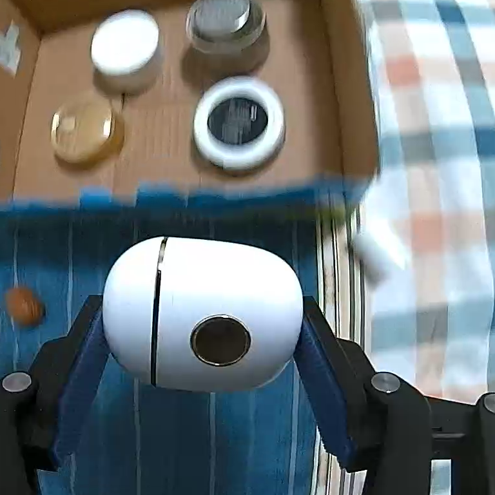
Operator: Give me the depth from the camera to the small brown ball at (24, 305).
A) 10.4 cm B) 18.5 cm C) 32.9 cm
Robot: C
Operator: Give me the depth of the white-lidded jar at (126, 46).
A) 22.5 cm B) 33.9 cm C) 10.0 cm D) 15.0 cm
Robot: B
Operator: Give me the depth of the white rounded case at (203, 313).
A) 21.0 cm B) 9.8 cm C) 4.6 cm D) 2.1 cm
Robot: B
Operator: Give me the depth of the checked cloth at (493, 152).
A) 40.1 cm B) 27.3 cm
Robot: B
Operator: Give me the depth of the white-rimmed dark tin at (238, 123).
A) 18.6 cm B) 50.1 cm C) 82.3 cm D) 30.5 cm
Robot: D
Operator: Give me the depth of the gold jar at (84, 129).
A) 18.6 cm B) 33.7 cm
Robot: B
